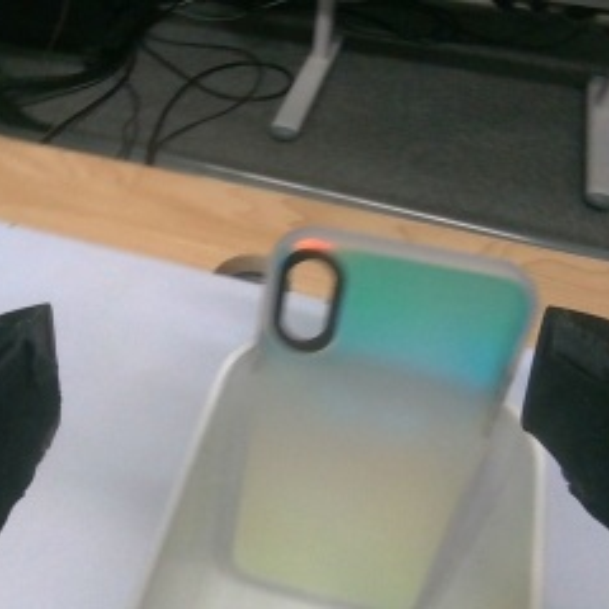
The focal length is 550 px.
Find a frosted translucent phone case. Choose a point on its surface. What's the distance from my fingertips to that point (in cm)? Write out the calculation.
Where the fingertips would meet: pixel (277, 345), depth ≈ 11.2 cm
Frosted translucent phone case: pixel (353, 414), depth ≈ 17.3 cm
Forward = object depth - fingertip depth = 17.3 - 11.2 = 6.1 cm
Right of the fingertips ≈ 2.9 cm
Down from the fingertips ≈ 2.6 cm
Straight-line distance = sqrt(forward^2 + right^2 + down^2) = sqrt(6.1^2 + 2.9^2 + 2.6^2) = 7.2 cm
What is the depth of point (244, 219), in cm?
37.2
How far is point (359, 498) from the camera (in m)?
0.19
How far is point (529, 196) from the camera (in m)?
1.26
